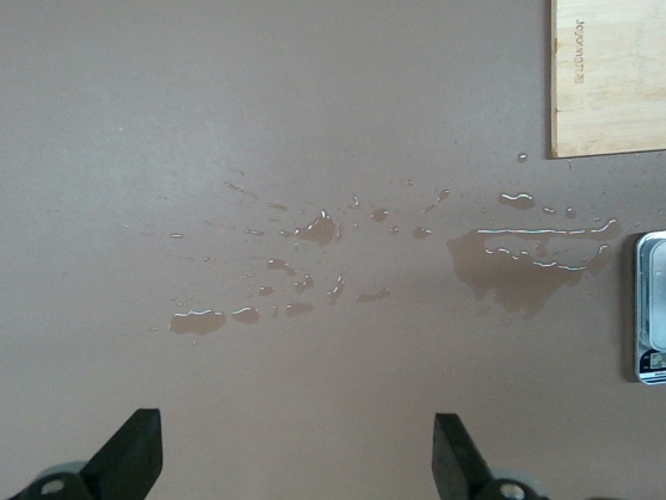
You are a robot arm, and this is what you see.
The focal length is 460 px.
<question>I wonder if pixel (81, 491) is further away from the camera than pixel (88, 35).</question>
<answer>No.</answer>
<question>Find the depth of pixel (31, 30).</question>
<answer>21.3 in.</answer>
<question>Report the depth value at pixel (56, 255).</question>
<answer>23.0 in.</answer>
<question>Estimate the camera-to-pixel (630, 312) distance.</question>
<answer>24.1 in.</answer>
